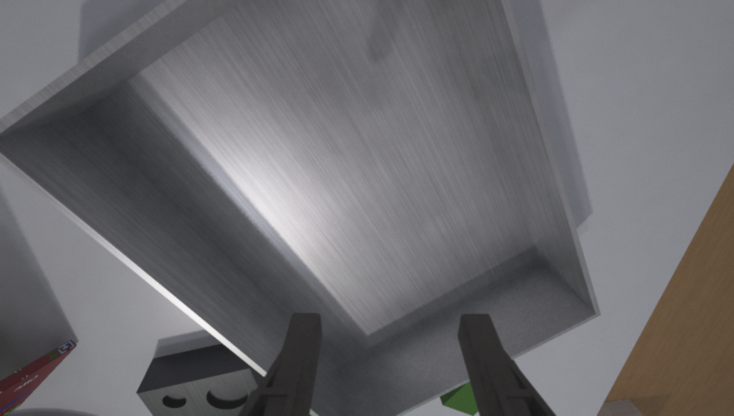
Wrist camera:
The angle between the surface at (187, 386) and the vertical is 89 degrees.
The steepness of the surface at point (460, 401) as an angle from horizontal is 0 degrees.
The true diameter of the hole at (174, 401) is 1.5cm.
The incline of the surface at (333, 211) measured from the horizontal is 0 degrees.
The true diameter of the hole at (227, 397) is 2.8cm.
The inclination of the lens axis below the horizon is 62 degrees.
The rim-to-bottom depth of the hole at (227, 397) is 0.5cm.
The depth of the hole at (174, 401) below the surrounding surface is 0.5cm.
